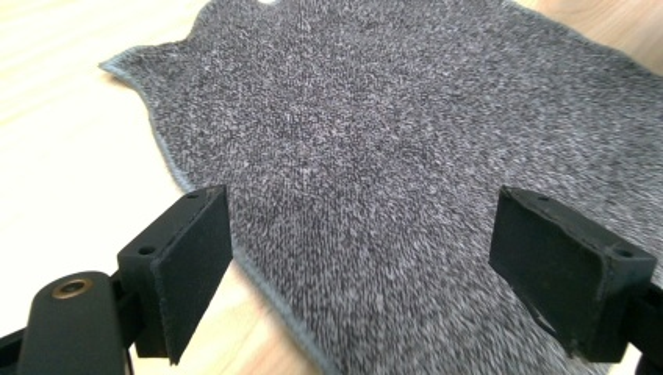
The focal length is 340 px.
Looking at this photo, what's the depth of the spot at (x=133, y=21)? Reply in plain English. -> The spot at (x=133, y=21) lies at roughly 227 mm from the camera.
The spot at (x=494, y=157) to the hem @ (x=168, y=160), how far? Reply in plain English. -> The real-world distance between the spot at (x=494, y=157) and the hem @ (x=168, y=160) is approximately 171 mm.
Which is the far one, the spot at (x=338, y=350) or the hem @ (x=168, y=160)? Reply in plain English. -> Between the hem @ (x=168, y=160) and the spot at (x=338, y=350), the one that lies farther from the camera is the hem @ (x=168, y=160).
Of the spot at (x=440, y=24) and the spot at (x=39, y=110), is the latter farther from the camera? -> no
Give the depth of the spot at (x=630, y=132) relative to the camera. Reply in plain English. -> From where the picture was taken, the spot at (x=630, y=132) is about 194 mm away.
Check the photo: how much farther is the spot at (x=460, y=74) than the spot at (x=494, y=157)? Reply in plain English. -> Along the optical axis, the spot at (x=460, y=74) is offset behind the spot at (x=494, y=157) by 34 mm.
